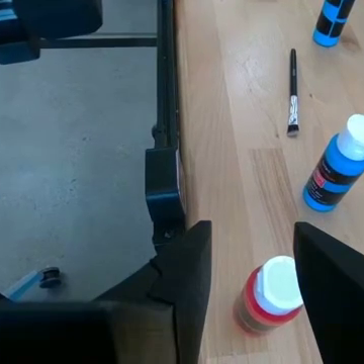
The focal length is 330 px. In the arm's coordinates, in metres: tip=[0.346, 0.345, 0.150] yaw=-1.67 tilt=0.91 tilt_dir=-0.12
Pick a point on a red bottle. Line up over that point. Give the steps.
Red bottle: at (272, 293)
Going straight down, the gripper lands at: (236, 307)
Gap right in the picture ~ 0.015 m
Gap up in the picture ~ -0.005 m (measured in the arm's xy plane; from this camera angle, the point appears above the landing spot)
Picture right, in the arm's axes = (cos(yaw), sin(yaw)) = (cos(-1.67), sin(-1.67)) = (-0.099, -0.995)
Picture up, in the arm's axes = (-sin(yaw), cos(yaw)) = (0.995, -0.099)
Move = gap right * picture right + gap up * picture up = 0.015 * (-0.099, -0.995) + (-0.005) * (0.995, -0.099) = (-0.006, -0.014) m
New position = tip + move = (0.346, 0.345) + (-0.006, -0.014) = (0.340, 0.331) m
Distance to move = sqrt((-0.006)**2 + (-0.014)**2) = 0.015 m
Lined up to begin with (within 0.02 m)? 0.015 < 0.02, so yes
